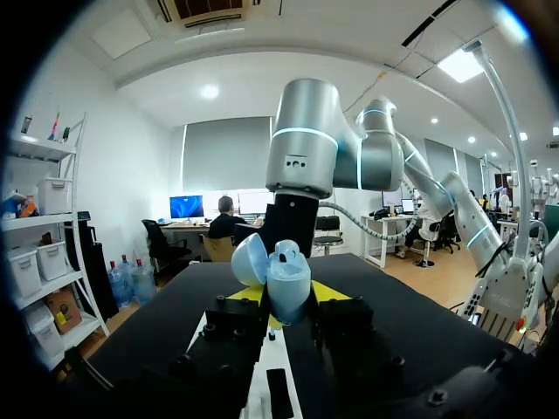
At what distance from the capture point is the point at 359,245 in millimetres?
2820

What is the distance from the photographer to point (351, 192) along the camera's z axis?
282.7cm

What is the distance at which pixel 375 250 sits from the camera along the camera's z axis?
2.77m

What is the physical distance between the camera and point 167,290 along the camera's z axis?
1.334ft

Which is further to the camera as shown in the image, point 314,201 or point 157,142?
point 157,142

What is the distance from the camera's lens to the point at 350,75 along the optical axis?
1.64m

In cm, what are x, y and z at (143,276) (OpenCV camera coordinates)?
(-146.9, 64.3, 135.9)

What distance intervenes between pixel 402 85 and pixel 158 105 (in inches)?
129.56

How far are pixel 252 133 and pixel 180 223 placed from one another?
183.2 cm

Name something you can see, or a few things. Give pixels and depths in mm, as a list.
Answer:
- case (282,272): 98 mm

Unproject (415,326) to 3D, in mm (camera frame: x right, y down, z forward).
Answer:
(230, 205, 226)

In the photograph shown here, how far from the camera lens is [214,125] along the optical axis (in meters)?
2.76

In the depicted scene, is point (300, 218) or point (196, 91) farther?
point (196, 91)

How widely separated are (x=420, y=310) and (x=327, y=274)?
1.029 feet

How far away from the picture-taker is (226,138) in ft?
9.12

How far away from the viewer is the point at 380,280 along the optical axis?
0.45 metres

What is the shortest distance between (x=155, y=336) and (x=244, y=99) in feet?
8.98

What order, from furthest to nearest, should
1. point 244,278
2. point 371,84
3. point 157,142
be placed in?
point 157,142
point 371,84
point 244,278
